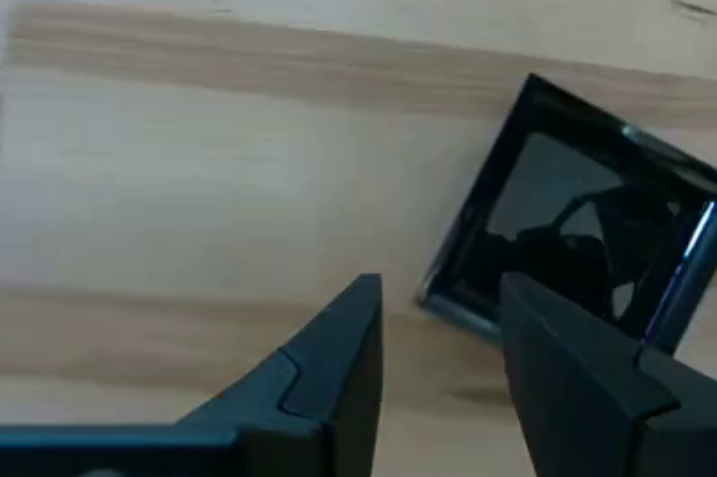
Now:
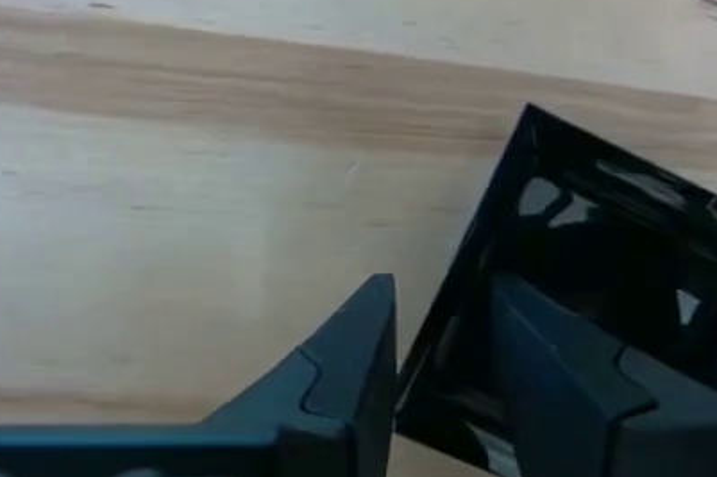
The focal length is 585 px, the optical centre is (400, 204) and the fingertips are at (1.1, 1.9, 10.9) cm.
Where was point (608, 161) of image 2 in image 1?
[592, 120]
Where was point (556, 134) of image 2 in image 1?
[552, 98]
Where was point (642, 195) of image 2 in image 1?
[617, 147]
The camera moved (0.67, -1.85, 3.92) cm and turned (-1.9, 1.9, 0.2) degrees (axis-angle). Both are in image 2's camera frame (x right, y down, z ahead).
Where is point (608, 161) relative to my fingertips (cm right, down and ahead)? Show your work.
Same point in image 1: (592, 120)
Lens distortion: small
With the camera's turn undone = (592, 120) rotated by (1.9, -1.9, -0.2) degrees = (571, 100)
Disparity in y = 100 - 161 = -61 px
Pixels from centre = 100 - 204 = -104 px
Depth = (focal length * move down - pixels from centre * move ahead) / disparity = (585 * (-1.85) - (-104) * 3.92) / (-61) = (-1082.25 - (-407.68)) / (-61) = -674.57 / (-61) = 11.1 cm
Right of the camera = (x - centre x) * depth / focal length = (608 - 400) * 11.1 / 585 = 3.9 cm
Down from the camera = (y - centre y) * depth / focal length = (161 - 204) * 11.1 / 585 = -0.8 cm
Offset = (right, down, depth) - fingertips = (3.9, -0.8, 11.1) - (1.1, 1.9, 10.9) = (2.8, -2.7, 0.2) cm
Is that point where the fingertips would close? no
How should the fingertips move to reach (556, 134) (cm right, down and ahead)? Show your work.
Same point in image 1: (552, 98)
Lens distortion: small
With the camera's turn undone = (552, 98) rotated by (1.9, -1.9, -0.2) degrees = (532, 78)
Disparity in y = 78 - 134 = -56 px
Pixels from centre = 78 - 204 = -126 px
Depth = (focal length * move down - pixels from centre * move ahead) / disparity = (585 * (-1.85) - (-126) * 3.92) / (-56) = (-1082.25 - (-493.92)) / (-56) = -588.33 / (-56) = 10.5 cm
Right of the camera = (x - centre x) * depth / focal length = (556 - 400) * 10.5 / 585 = 2.8 cm
Down from the camera = (y - centre y) * depth / focal length = (134 - 204) * 10.5 / 585 = -1.3 cm
Offset = (right, down, depth) - fingertips = (2.8, -1.3, 10.5) - (1.1, 1.9, 10.9) = (1.7, -3.2, -0.4) cm
Is that point where the fingertips would close? no
